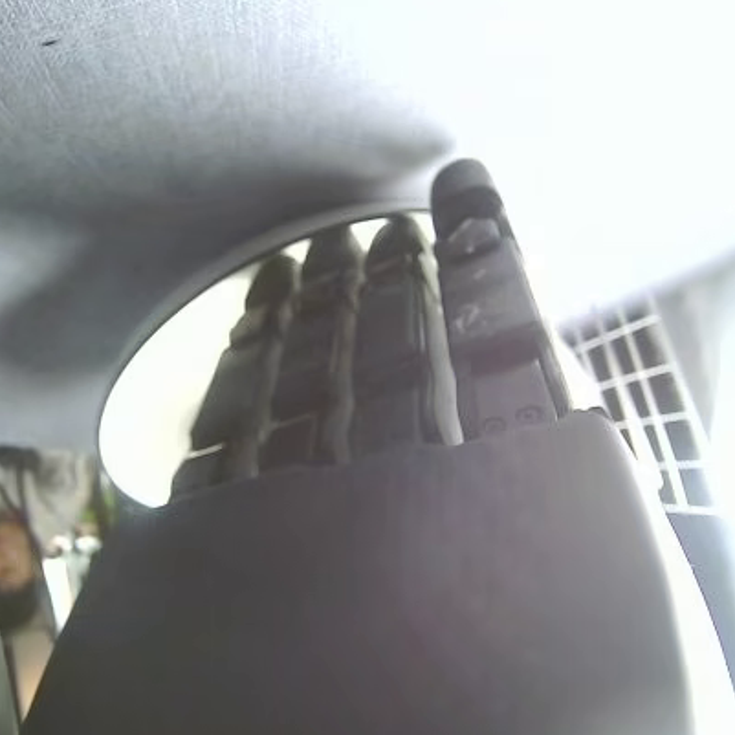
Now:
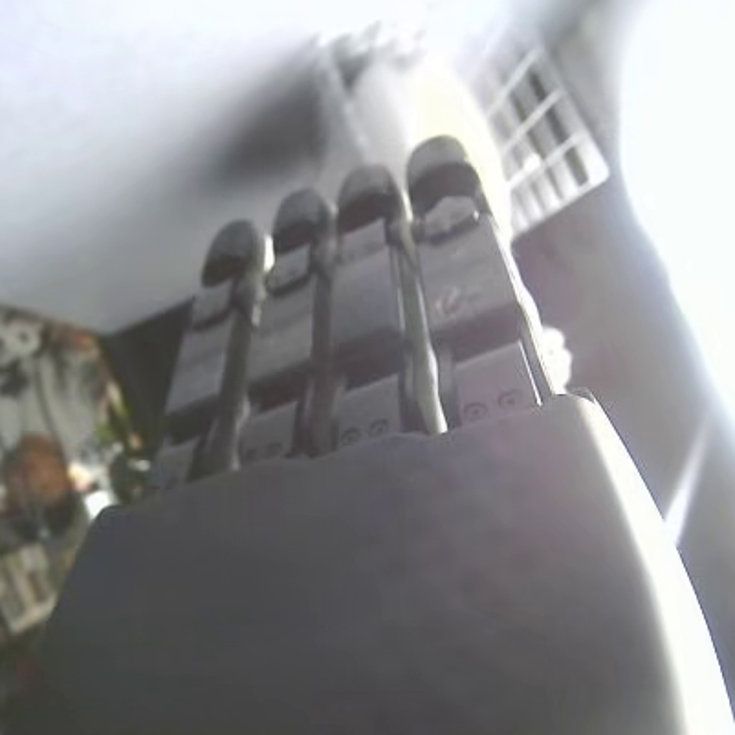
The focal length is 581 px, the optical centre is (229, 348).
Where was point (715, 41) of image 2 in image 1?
out of view
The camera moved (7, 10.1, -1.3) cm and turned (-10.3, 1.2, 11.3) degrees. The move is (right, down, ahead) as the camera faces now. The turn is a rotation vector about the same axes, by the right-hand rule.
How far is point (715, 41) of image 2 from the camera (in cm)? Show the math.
Same point in image 1: out of view, so can't triangulate
Estimated depth ≈ 40.4 cm
